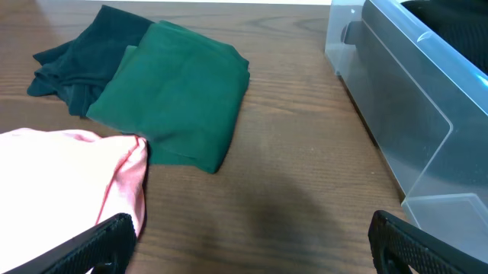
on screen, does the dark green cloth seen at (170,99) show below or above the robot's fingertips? above
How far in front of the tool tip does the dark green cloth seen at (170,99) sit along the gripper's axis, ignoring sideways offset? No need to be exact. 16 centimetres
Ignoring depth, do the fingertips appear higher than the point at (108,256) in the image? yes
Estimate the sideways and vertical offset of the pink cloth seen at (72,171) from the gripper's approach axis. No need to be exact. left by 14 centimetres, down by 4 centimetres
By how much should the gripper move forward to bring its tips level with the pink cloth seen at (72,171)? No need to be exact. 10 centimetres
